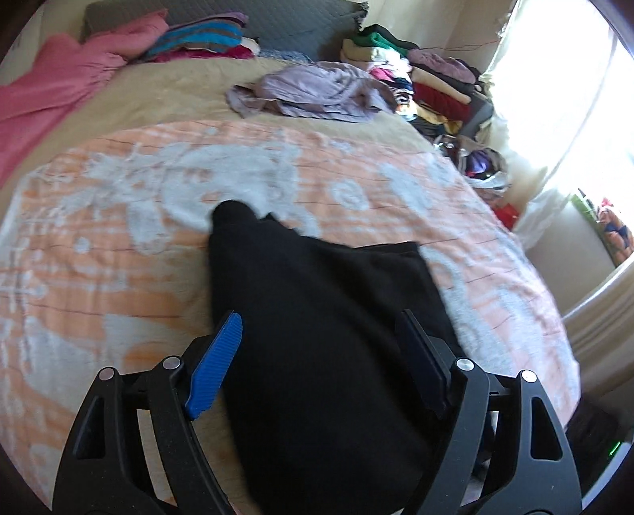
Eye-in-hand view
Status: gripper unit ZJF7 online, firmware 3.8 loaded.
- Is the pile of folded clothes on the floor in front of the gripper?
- No, it's beyond the bed's far side.
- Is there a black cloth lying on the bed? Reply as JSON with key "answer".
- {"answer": "yes"}
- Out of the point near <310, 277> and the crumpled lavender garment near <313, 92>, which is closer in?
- the point near <310, 277>
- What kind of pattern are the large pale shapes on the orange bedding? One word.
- Floral
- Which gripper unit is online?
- Unit ZJF7
